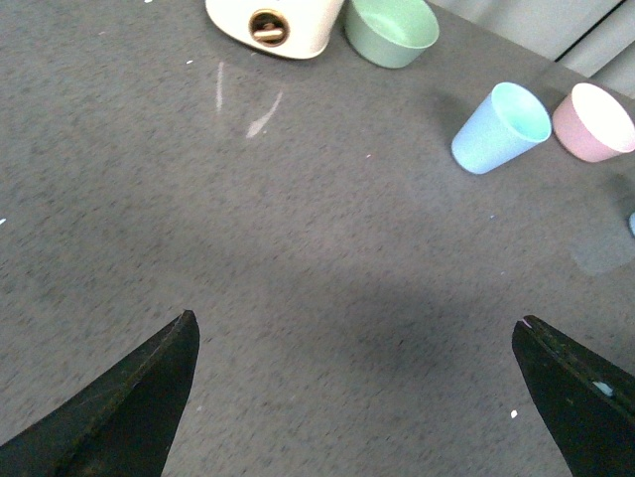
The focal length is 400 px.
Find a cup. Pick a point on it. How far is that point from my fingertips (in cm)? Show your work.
Where the fingertips would meet: pixel (351, 327), depth ≈ 10.2 cm
Cup: pixel (499, 128), depth ≈ 38.3 cm
Forward = object depth − fingertip depth = 38.3 − 10.2 = 28.1 cm
Right of the fingertips ≈ 16.9 cm
Down from the fingertips ≈ -13.4 cm
Straight-line distance = √(forward² + right² + down²) = √(28.1² + 16.9² + (-13.4)²) = 35.4 cm
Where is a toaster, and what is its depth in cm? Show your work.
Position in the image: (290, 29)
Edge pixels: (220, 29), (331, 29)
Span in pixels = 331 − 220 = 111 px
True span ≈ 11.2 cm
Distance = focal length × true span / span in pixels = 400 × 11.2 / 111 = 40.4 cm
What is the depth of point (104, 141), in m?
0.31
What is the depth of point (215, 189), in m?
0.33
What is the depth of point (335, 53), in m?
0.45
